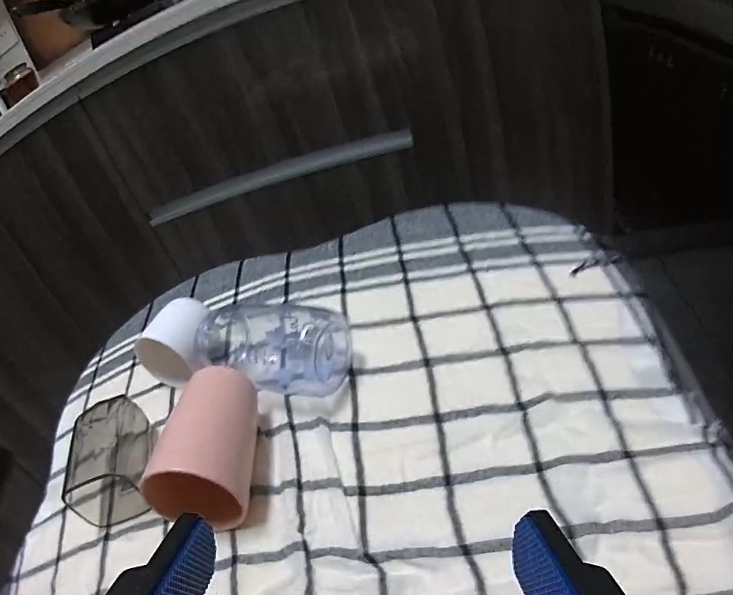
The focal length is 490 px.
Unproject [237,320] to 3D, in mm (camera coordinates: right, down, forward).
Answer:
(-104, 17, 386)

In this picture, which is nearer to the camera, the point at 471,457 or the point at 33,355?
the point at 471,457

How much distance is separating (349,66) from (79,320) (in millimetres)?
964

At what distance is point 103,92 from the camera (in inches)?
32.68

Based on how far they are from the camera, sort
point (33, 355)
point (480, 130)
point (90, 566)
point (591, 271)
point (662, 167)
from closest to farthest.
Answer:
point (90, 566) → point (591, 271) → point (662, 167) → point (480, 130) → point (33, 355)

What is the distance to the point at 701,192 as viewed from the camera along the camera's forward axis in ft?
1.92

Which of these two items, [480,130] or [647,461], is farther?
[480,130]

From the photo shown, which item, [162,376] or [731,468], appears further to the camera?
[162,376]

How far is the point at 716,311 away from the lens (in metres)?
0.61

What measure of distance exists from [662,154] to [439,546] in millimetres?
735

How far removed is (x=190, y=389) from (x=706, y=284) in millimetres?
730

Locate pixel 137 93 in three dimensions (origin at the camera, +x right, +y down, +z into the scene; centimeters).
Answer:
(-44.5, -42.9, 84.2)

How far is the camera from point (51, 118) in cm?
84.1

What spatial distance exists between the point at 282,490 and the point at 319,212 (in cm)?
78.7

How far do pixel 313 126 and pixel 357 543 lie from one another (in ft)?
2.68

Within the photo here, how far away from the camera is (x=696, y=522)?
21.5 cm

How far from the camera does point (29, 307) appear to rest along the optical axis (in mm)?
1035

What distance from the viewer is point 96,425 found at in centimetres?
35.6

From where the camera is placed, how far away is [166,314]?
1.396 ft

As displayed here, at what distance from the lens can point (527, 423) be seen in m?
0.31

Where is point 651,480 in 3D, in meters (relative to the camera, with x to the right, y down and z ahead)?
(0.177, 0.104, 0.247)

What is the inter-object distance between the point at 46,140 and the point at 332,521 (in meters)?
1.03

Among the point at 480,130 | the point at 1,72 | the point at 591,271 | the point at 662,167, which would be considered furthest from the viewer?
the point at 1,72
